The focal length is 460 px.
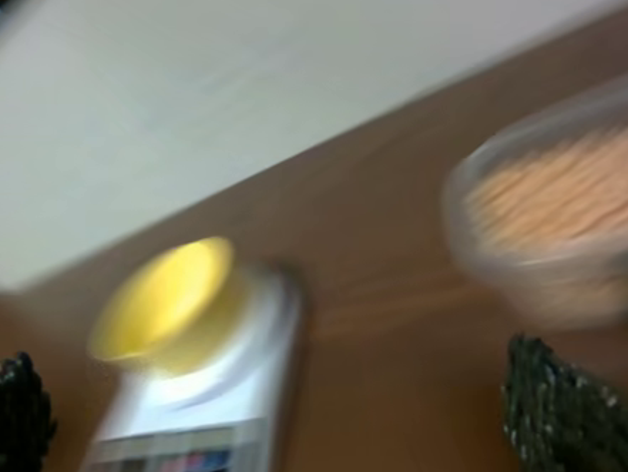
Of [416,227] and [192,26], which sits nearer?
[416,227]

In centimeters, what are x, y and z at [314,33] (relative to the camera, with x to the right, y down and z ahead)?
(-0.1, -23.7, 54.0)

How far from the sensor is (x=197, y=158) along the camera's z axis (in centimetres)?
65.6

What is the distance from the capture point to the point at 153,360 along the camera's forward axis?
0.317 m

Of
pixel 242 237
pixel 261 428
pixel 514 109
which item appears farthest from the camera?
pixel 242 237

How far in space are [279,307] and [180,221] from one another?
31.7 cm

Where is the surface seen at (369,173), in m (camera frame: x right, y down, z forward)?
(0.058, -0.067, 0.500)

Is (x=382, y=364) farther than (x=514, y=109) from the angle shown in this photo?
No

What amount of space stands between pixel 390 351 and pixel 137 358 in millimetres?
173

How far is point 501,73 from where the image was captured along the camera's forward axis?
54.1 centimetres

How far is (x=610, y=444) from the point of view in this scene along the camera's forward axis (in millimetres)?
73

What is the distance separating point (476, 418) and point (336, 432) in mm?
79

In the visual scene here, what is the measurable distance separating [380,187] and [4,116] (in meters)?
0.567

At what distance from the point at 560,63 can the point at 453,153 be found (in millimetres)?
160

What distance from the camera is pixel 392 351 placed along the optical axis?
0.308 metres

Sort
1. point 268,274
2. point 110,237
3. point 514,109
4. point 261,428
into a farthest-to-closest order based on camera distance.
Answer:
point 110,237, point 514,109, point 268,274, point 261,428

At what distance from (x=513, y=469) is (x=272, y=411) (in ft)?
0.483

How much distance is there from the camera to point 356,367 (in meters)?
0.311

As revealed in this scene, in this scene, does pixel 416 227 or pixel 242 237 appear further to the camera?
pixel 242 237

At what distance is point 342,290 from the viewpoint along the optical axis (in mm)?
375

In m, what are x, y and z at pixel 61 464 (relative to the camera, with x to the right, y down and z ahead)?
(-0.207, 0.188, 0.359)

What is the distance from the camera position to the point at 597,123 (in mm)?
282

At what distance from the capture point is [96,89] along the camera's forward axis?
0.601 m
